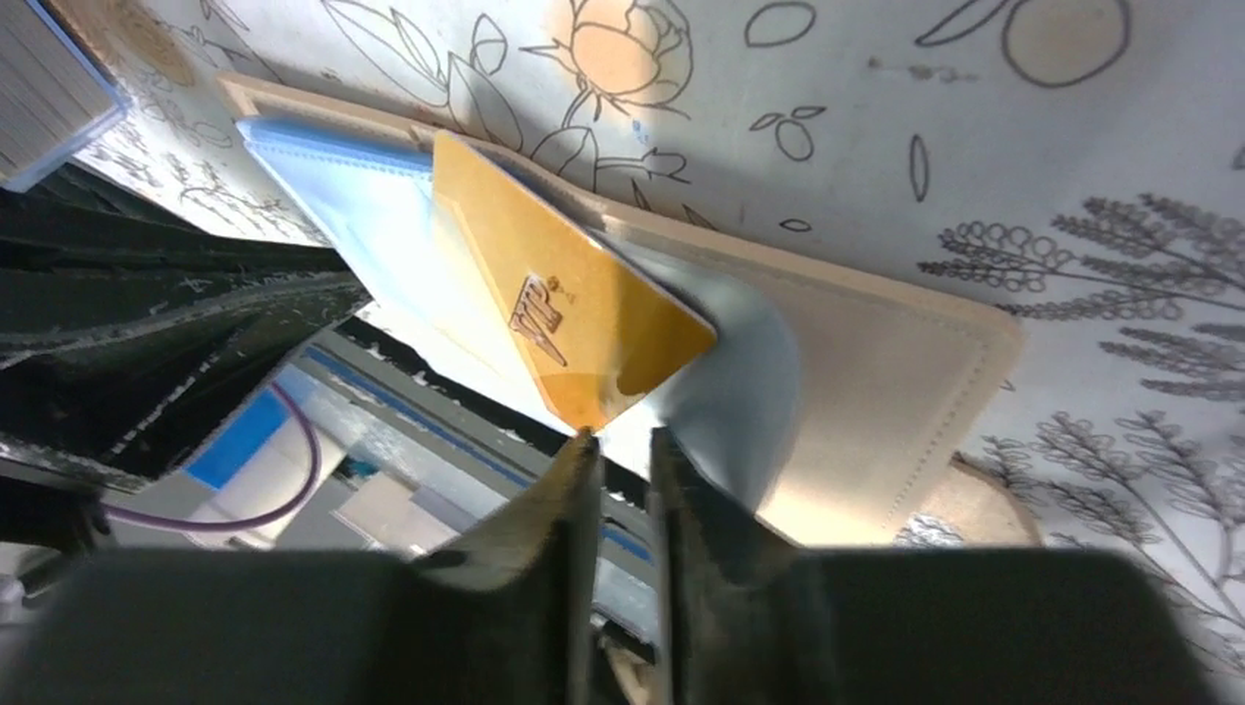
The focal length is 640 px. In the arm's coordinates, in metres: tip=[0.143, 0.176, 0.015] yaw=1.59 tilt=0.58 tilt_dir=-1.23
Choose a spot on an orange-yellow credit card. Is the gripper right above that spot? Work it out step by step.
Orange-yellow credit card: at (607, 337)
Going straight down, the gripper lands at: (641, 413)
Offset right in the picture: about -0.004 m
Offset up in the picture: about 0.036 m
Picture right, in the arm's axes = (cos(yaw), sin(yaw)) = (cos(1.59), sin(1.59)) = (-0.019, 1.000)
Picture up, in the arm's axes = (-sin(yaw), cos(yaw)) = (-1.000, -0.019)
Move = offset right * picture right + offset up * picture up = -0.004 * (-0.019, 1.000) + 0.036 * (-1.000, -0.019) = (-0.036, -0.005) m
Target = tip + move = (0.143, 0.176) + (-0.036, -0.005) = (0.107, 0.171) m
Distance to move = sqrt((-0.036)^2 + (-0.005)^2) = 0.036 m
Lined up (within 0.02 m)? 0.036 >= 0.02, so no
